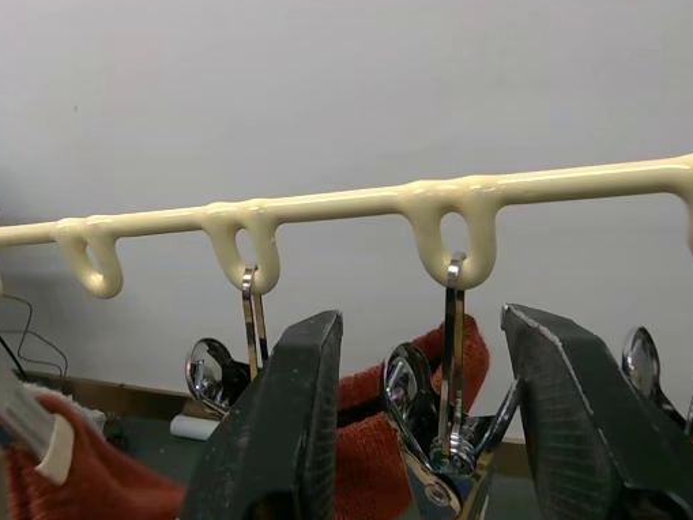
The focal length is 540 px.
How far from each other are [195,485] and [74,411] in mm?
119

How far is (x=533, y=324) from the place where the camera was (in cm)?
8.8

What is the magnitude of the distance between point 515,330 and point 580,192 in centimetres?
3.0

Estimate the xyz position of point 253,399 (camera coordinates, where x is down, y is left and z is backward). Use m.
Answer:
(0.019, 0.012, -0.071)

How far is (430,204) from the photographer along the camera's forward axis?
106 millimetres

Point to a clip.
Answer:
(440,507)

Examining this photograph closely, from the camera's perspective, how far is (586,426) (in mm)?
65

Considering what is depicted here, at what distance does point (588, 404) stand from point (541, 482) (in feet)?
0.080

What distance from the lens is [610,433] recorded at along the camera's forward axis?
0.062 meters

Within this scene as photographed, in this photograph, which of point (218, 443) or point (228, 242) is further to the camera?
point (228, 242)

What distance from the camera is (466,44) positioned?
0.699 meters

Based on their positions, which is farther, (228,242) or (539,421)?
(228,242)

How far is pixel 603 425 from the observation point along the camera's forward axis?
0.062m

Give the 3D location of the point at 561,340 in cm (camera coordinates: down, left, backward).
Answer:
(1.2, -3.2, -7.8)

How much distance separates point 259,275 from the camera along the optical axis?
133mm

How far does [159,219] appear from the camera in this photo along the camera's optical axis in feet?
0.413

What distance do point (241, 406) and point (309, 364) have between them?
0.036 feet
